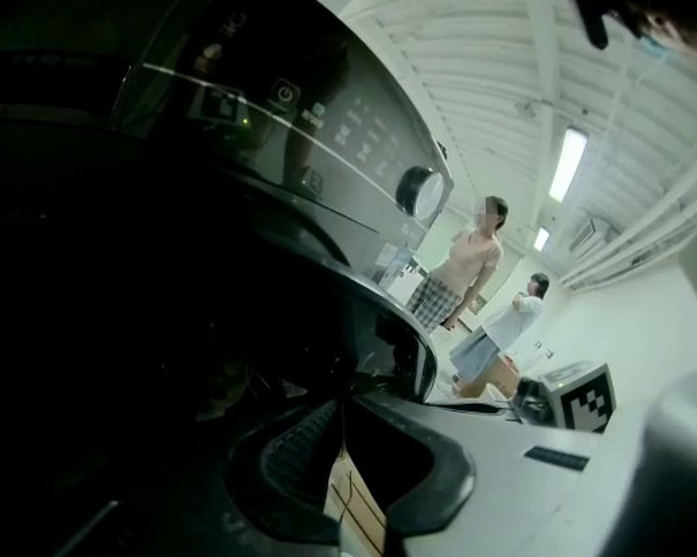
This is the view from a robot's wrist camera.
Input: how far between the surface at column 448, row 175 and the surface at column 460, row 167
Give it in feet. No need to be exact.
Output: My estimate is 15 feet.
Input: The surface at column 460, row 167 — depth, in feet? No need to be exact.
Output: 12 feet.
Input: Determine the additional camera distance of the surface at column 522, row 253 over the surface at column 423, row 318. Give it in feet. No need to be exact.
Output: Approximately 11 feet.
